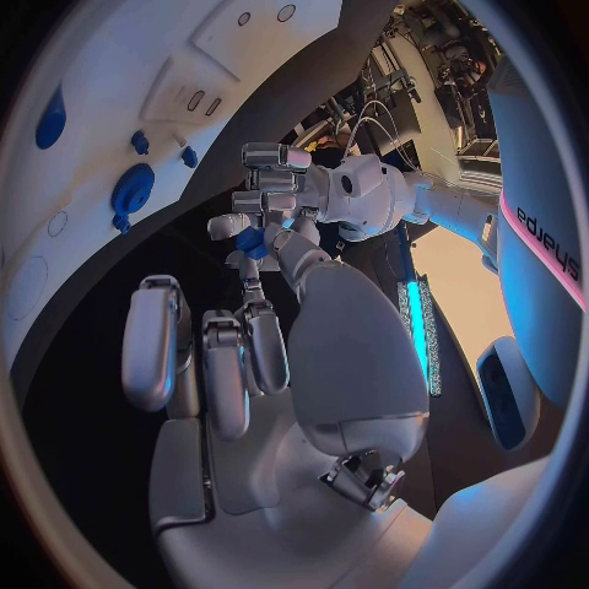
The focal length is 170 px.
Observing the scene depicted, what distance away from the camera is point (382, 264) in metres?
2.153

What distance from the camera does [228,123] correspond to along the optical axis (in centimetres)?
20.9

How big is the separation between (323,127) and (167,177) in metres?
1.563

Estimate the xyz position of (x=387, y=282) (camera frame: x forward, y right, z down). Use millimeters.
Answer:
(1936, 1254, -126)

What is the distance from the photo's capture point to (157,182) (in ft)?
0.569

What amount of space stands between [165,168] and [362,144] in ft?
4.725

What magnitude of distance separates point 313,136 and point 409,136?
86.5 centimetres

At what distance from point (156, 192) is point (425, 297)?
78.9 centimetres

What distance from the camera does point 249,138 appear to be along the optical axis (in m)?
0.331

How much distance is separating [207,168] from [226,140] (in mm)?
73

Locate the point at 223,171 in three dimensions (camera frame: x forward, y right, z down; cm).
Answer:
(38.7, -18.6, -27.6)

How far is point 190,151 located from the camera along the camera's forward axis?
0.179 meters

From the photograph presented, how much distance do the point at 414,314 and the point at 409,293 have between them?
0.234 ft

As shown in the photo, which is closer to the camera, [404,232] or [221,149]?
[221,149]

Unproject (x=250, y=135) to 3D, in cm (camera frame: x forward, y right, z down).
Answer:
(32.1, -9.6, -30.9)

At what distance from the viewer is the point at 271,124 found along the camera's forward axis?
348 millimetres

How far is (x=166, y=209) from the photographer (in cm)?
26.8

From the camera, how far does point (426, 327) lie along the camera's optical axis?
1.538 ft

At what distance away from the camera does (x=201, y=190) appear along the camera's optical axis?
1.217 ft
